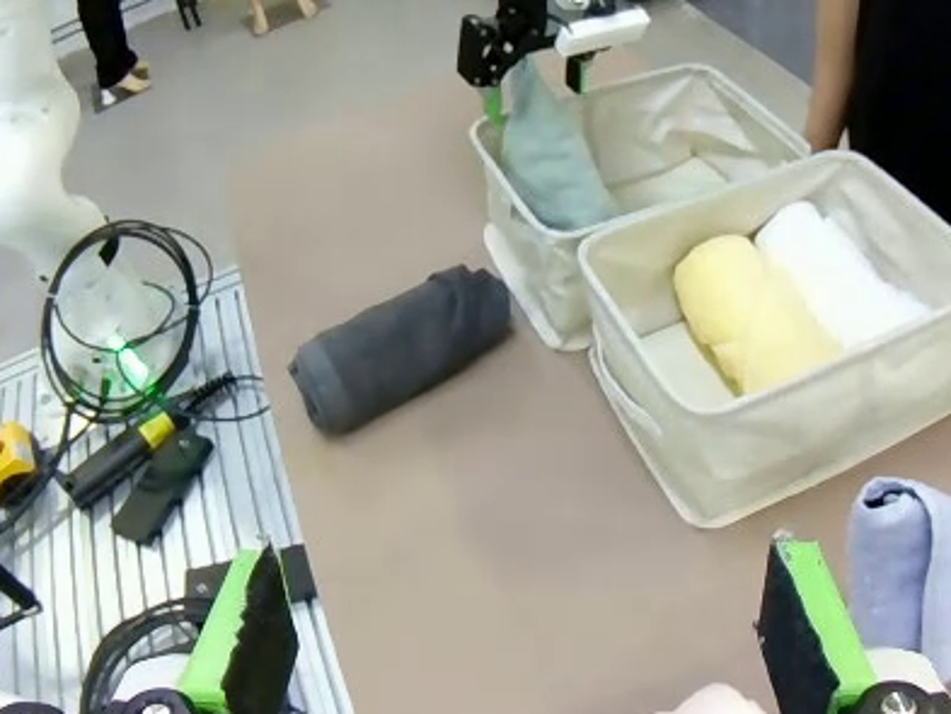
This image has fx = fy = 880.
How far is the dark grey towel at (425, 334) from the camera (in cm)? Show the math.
True size ≈ 21.0 cm
Edge pixels: (305, 399), (506, 292)
Size in the image = √((506 - 305)² + (399 - 292)²) = 228 px
Depth = focal length × true size / size in the image = 880 × 21.0 / 228 = 81.1 cm
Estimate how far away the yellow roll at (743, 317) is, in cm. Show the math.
True size ≈ 9.3 cm
Edge pixels: (703, 346), (792, 283)
Size in the image = √((792 - 703)² + (346 - 283)²) = 109 px
Depth = focal length × true size / size in the image = 880 × 9.3 / 109 = 75.1 cm
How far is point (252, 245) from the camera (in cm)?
100.7
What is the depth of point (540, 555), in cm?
66.1
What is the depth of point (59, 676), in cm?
77.8
